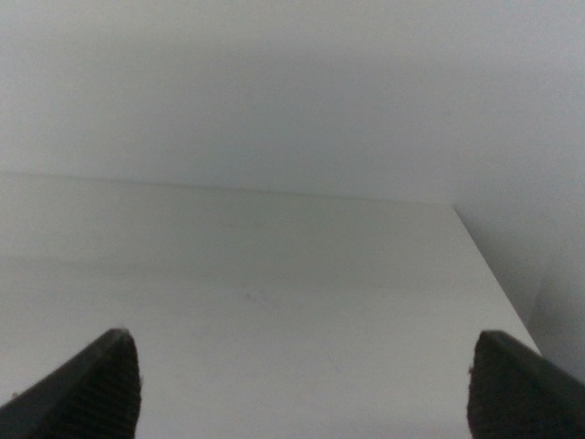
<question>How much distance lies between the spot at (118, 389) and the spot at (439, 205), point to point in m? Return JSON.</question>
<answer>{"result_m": 0.618}</answer>
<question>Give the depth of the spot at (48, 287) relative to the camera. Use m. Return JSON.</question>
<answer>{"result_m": 0.453}</answer>
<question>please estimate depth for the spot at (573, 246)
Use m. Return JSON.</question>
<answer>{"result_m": 0.652}</answer>
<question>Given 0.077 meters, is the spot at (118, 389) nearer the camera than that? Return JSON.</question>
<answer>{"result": false}</answer>
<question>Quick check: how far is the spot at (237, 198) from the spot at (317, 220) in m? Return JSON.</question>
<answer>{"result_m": 0.104}</answer>
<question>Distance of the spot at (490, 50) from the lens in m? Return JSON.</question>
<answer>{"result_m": 0.603}</answer>
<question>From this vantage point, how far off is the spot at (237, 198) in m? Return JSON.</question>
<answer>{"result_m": 0.651}</answer>
